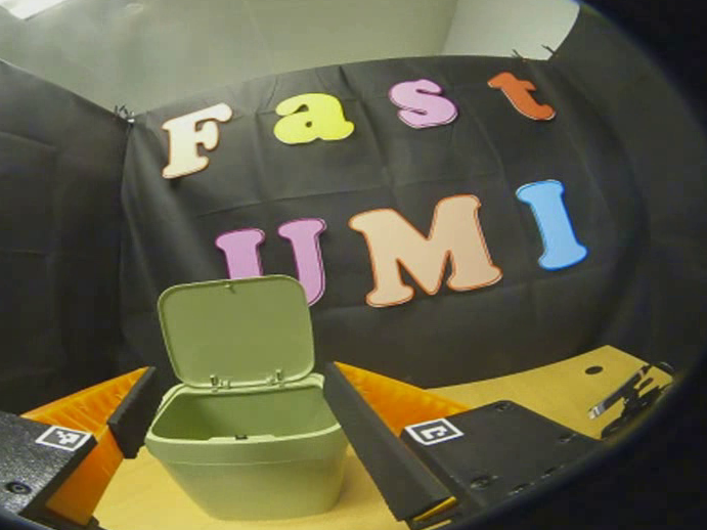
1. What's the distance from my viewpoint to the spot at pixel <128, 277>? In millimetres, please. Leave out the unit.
793
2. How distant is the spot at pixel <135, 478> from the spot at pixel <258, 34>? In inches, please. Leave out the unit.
73.7
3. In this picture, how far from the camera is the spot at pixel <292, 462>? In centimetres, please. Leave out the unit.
25.0
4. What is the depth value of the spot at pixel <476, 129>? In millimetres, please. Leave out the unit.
843
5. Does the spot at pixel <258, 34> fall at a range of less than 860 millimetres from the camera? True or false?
false
